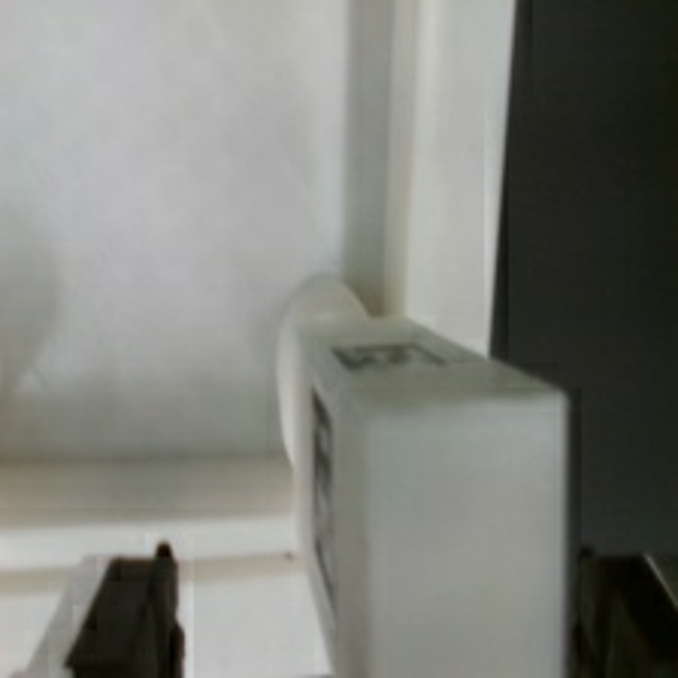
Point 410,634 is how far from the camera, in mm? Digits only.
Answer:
68
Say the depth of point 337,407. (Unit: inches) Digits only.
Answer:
3.1
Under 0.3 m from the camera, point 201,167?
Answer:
Yep.
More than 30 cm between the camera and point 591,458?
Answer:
Nope.
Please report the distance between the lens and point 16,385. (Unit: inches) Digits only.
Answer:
5.7
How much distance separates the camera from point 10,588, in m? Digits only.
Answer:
0.127
